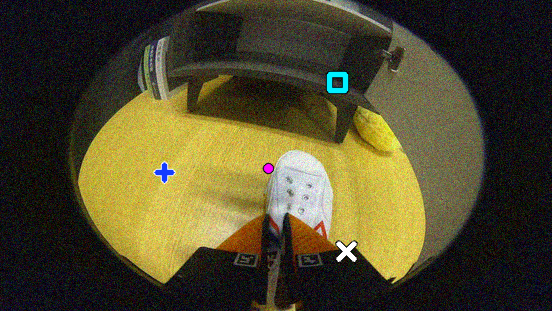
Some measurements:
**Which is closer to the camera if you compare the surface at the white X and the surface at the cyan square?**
Should be the surface at the white X.

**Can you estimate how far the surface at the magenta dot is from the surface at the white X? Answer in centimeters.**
It comes to 16.7 centimetres.

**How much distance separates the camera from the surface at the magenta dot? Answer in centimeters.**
The camera is 21.2 centimetres from the surface at the magenta dot.

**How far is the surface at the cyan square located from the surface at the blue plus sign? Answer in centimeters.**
Best guess: 33.7 centimetres.

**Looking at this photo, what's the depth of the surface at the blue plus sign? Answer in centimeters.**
Close to 17.3 centimetres.

